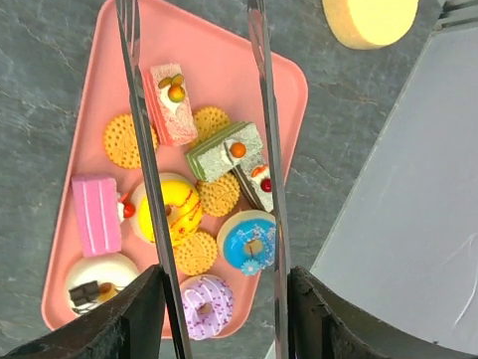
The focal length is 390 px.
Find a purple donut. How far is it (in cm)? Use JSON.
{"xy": [207, 296], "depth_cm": 39.1}
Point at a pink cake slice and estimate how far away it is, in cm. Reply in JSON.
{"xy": [94, 192], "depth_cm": 31.7}
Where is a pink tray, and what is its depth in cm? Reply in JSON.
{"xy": [216, 58], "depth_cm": 36.6}
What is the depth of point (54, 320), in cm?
34.8
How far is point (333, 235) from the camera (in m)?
0.53
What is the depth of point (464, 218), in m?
0.41
